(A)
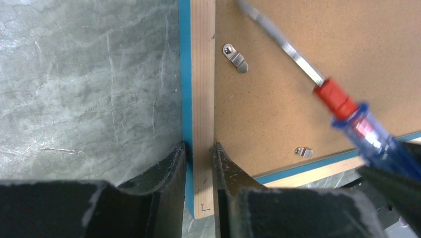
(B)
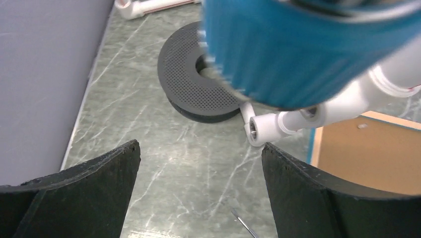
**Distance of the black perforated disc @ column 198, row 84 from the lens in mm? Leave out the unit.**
402

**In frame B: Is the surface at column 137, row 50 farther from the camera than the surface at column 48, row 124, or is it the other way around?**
surface at column 137, row 50

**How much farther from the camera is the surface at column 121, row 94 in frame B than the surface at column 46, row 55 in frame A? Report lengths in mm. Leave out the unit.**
357

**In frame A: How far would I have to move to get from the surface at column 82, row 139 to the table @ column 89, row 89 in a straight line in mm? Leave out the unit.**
30

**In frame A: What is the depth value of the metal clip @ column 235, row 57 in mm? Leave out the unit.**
141

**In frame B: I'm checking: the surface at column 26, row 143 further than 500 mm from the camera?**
no

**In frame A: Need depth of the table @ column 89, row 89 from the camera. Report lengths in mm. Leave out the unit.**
118

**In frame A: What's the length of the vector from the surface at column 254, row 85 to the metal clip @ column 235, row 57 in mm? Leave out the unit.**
26

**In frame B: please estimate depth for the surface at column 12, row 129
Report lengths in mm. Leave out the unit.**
332

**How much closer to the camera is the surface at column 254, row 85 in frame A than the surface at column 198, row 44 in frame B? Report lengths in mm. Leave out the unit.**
267

